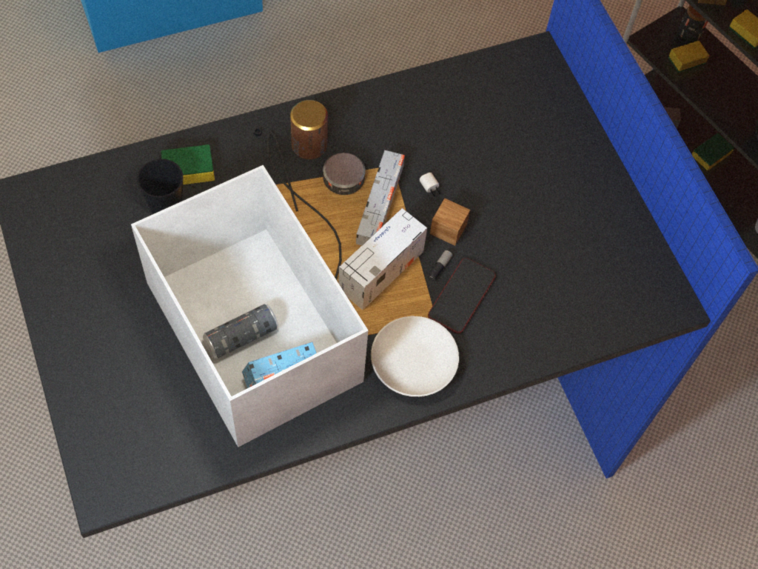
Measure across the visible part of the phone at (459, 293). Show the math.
Physical span: about 7.5 cm
Endpoints: (445, 285), (478, 305)
Span in the image = sqrt((478 - 445)^2 + (305 - 285)^2) = 39 px
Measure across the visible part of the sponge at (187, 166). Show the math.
Physical span: about 7.2 cm
Endpoints: (185, 148), (189, 183)
Span in the image = sqrt((189 - 185)^2 + (183 - 148)^2) = 35 px
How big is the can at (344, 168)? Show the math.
Physical span: about 8.8 cm
Endpoints: (344, 152), (344, 194)
Span in the image = 194 - 152 = 42 px
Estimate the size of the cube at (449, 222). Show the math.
Physical span: about 7.3 cm
Endpoints: (442, 238), (457, 205)
Span in the image = sqrt((457 - 442)^2 + (238 - 205)^2) = 36 px
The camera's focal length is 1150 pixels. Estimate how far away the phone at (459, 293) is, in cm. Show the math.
Distance = focal length * physical span / span in the image = 1150 * 7.5 / 39 = 221.2 cm
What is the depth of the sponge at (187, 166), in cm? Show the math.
Distance = focal length * physical span / span in the image = 1150 * 7.2 / 35 = 236.6 cm
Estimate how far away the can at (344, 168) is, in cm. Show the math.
Distance = focal length * physical span / span in the image = 1150 * 8.8 / 42 = 241.0 cm
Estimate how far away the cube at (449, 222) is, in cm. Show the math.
Distance = focal length * physical span / span in the image = 1150 * 7.3 / 36 = 233.2 cm
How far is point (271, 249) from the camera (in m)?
2.251
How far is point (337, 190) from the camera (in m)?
2.306
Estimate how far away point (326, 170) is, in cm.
230.5
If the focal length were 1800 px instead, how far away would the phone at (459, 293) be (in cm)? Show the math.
Distance = focal length * physical span / span in the image = 1800 * 7.5 / 39 = 346.2 cm
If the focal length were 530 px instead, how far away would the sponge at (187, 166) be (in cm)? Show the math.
Distance = focal length * physical span / span in the image = 530 * 7.2 / 35 = 109.0 cm
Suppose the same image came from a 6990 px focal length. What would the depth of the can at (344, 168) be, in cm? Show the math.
Distance = focal length * physical span / span in the image = 6990 * 8.8 / 42 = 1464.6 cm
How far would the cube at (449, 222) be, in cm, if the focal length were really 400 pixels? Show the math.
Distance = focal length * physical span / span in the image = 400 * 7.3 / 36 = 81.1 cm
